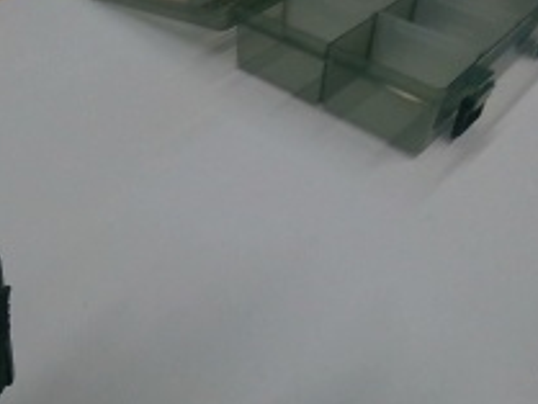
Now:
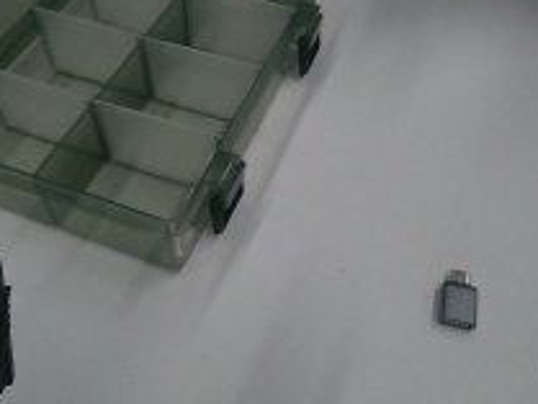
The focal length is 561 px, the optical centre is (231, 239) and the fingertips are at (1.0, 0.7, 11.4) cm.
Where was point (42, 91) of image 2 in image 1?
[336, 0]
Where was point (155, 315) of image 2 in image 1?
[386, 185]
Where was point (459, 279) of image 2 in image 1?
out of view
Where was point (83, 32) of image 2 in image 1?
out of view
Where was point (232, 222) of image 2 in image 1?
[467, 135]
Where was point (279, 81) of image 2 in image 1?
[517, 54]
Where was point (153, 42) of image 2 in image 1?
out of view
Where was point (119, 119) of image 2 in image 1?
[394, 30]
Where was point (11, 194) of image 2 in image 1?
[294, 70]
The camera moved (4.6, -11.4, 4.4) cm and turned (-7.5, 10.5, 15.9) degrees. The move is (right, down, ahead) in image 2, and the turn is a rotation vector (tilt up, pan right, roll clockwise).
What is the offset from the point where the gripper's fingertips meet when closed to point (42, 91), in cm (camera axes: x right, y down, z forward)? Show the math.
In image 1: (336, 0)
Lens distortion: small
Corrected for the turn = (336, 0) rotated by (7.5, -10.5, -15.9) degrees = (153, -97)
Shift in y = -97 - 91 = -188 px
Pixels from centre = -97 - 239 = -336 px
Depth = (focal length × move down - pixels from centre × move ahead) / shift = (561 × (-11.4) - (-336) × 4.4) / (-188) = (-6395.4 - (-1478.4)) / (-188) = -4917 / (-188) = 26.2 cm
Right of the camera = (x - centre x) × depth / focal length = (42 - 231) × 26.2 / 561 = -8.8 cm
Down from the camera = (y - centre y) × depth / focal length = (91 - 239) × 26.2 / 561 = -6.9 cm
Offset = (right, down, depth) - fingertips = (-8.8, -6.9, 26.2) - (1.0, 0.7, 11.4) = (-9.8, -7.6, 14.8) cm
Between the fingers? no
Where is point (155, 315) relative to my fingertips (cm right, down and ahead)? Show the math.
In image 1: (386, 185)
Lens distortion: small
Corrected for the turn = (386, 185) rotated by (7.5, -10.5, -15.9) degrees = (253, 87)
Shift in y = 87 - 315 = -228 px
Pixels from centre = 87 - 239 = -152 px
Depth = (focal length × move down - pixels from centre × move ahead) / shift = (561 × (-11.4) - (-152) × 4.4) / (-228) = (-6395.4 - (-668.8)) / (-228) = -5726.6 / (-228) = 25.1 cm
Right of the camera = (x - centre x) × depth / focal length = (155 - 231) × 25.1 / 561 = -3.4 cm
Down from the camera = (y - centre y) × depth / focal length = (315 - 239) × 25.1 / 561 = 3.4 cm
Offset = (right, down, depth) - fingertips = (-3.4, 3.4, 25.1) - (1.0, 0.7, 11.4) = (-4.4, 2.7, 13.7) cm
Between the fingers? no
